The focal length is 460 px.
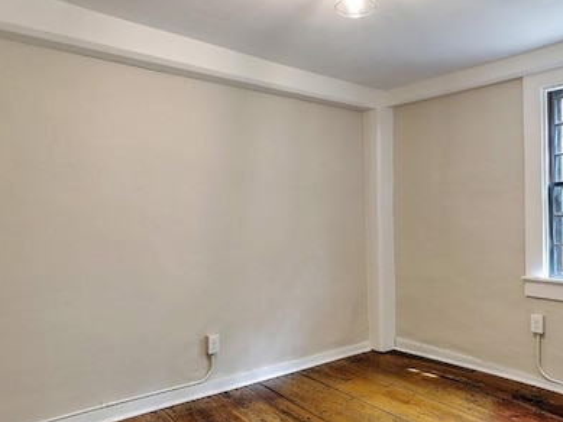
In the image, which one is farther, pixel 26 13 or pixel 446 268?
pixel 446 268

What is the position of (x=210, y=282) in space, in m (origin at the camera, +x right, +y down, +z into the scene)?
(-0.48, 0.50, 3.20)

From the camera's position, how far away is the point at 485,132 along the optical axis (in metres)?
3.37

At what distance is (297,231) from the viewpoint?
11.9ft

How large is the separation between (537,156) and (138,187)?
2667 millimetres

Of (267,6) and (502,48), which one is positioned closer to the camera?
(267,6)

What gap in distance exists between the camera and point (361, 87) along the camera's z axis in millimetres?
3860

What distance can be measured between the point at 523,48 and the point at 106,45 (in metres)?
2.61

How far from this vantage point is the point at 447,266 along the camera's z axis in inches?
143

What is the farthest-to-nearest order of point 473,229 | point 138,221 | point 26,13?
point 473,229 → point 138,221 → point 26,13

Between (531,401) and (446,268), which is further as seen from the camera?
(446,268)

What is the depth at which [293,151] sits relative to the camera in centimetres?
362

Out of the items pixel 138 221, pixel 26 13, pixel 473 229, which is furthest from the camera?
pixel 473 229

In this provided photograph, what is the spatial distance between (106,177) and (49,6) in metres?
0.92

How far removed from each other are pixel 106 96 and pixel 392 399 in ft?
8.58

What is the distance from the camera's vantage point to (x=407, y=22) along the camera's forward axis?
2615 mm

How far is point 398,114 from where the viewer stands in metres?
4.05

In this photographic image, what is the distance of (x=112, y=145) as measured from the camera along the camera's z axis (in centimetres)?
284

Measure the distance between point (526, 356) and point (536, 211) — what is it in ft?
3.43

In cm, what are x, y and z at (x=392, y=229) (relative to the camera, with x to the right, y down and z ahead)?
(102, 17, 408)

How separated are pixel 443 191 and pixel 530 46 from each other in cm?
123

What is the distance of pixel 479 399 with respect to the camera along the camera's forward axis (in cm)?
285

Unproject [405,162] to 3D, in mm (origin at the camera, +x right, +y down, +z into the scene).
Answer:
(1111, -427, 3972)
